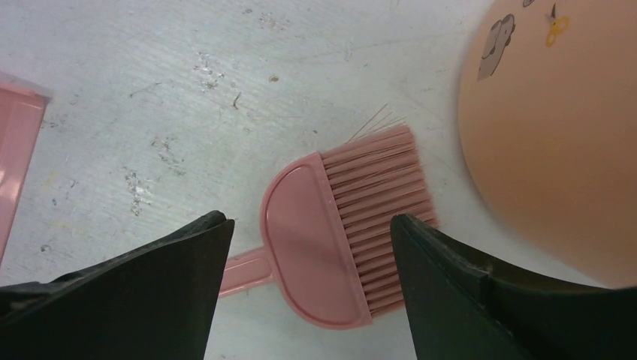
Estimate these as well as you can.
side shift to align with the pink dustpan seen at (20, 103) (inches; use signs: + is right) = -7.1
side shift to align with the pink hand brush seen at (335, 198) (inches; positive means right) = +0.6
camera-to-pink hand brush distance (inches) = 8.7
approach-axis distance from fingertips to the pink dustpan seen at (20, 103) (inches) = 3.3
